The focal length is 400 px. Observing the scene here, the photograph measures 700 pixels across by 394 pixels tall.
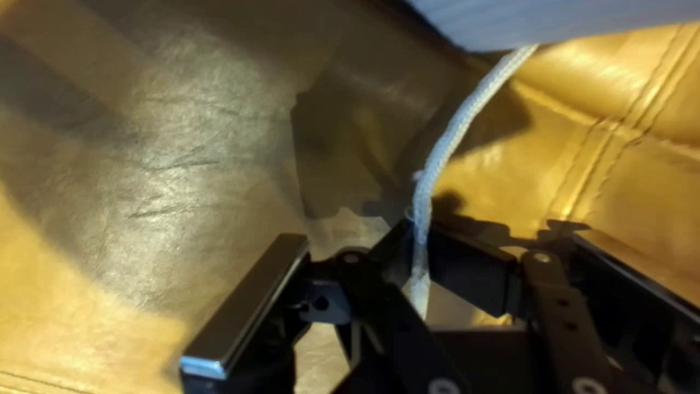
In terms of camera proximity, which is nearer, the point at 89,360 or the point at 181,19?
the point at 181,19

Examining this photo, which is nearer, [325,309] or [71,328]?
[325,309]

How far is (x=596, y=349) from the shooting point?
0.258 ft

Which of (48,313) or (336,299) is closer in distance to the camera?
(336,299)

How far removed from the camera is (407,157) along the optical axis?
0.552ft

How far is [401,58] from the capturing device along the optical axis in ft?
0.519

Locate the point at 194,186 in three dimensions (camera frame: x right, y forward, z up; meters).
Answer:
(-0.060, 0.157, 0.004)

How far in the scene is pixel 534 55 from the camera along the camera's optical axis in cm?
15.1

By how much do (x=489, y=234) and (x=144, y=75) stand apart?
0.488 ft

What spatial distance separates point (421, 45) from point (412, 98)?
0.067 feet

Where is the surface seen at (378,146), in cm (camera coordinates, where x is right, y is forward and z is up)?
(1.2, 16.5, 2.1)

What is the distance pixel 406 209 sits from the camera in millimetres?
164

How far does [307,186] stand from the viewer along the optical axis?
164mm

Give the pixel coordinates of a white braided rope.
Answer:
(445,144)

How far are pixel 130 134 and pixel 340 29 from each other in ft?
0.287

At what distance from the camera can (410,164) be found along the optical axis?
0.169 meters

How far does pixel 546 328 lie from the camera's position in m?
0.086

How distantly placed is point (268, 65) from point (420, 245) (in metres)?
0.088
